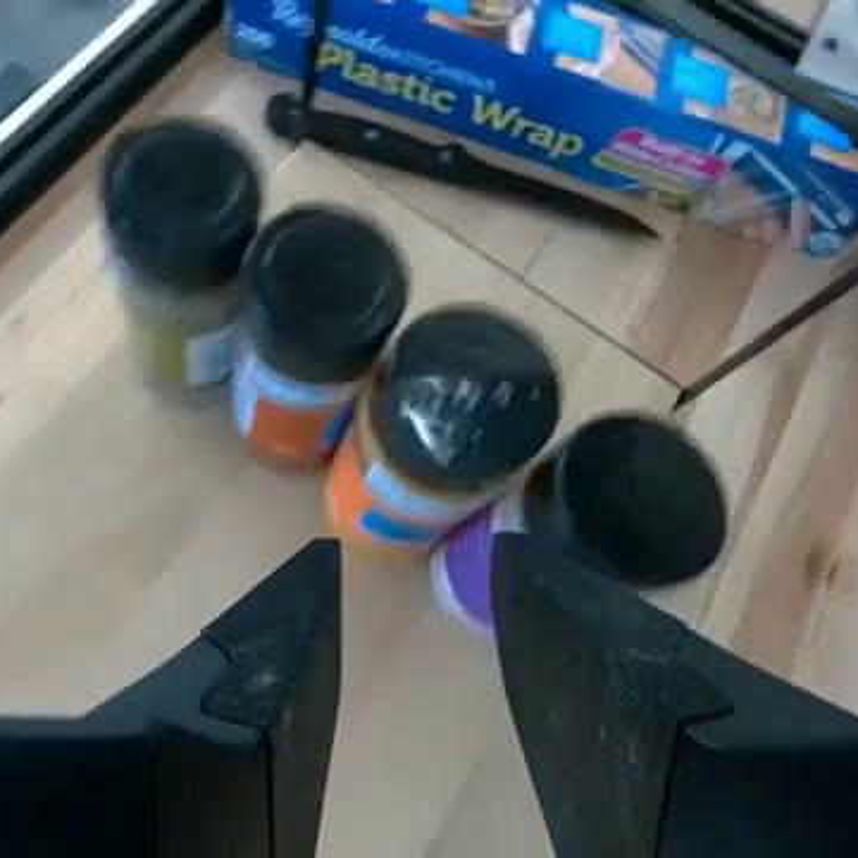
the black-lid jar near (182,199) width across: 3.5 cm
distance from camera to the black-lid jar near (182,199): 19.9 cm
